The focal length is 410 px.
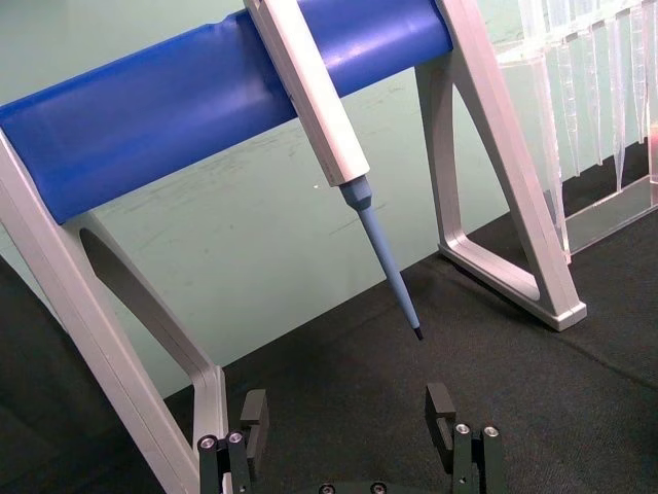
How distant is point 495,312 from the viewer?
339mm

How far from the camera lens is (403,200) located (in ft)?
2.512

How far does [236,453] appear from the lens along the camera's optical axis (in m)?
0.146

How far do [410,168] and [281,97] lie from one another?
0.548 m

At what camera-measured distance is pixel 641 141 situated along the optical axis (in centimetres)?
45.9

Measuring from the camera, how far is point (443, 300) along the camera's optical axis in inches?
14.86

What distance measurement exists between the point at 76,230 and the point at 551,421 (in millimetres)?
311

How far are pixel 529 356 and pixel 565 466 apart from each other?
0.082 meters

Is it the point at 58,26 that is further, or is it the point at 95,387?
the point at 95,387

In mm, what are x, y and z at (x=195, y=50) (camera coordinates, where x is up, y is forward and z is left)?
(108, 229, 77)

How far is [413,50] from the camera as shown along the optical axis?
10.02 inches

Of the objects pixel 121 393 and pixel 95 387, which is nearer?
pixel 121 393

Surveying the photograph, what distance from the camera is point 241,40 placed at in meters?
0.230

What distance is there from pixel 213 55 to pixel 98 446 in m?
0.369

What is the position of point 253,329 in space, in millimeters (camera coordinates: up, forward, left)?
(-164, 746, 142)

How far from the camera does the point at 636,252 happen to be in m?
0.339

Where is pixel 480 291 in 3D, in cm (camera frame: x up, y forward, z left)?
(-4.6, 36.8, -13.6)

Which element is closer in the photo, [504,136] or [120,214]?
[504,136]

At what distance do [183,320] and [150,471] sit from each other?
1.245ft

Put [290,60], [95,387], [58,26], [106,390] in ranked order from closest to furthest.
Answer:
[290,60] < [106,390] < [58,26] < [95,387]

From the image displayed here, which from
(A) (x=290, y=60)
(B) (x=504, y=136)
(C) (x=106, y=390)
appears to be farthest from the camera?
(B) (x=504, y=136)

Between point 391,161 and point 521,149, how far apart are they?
0.471 meters

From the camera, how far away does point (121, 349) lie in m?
0.234
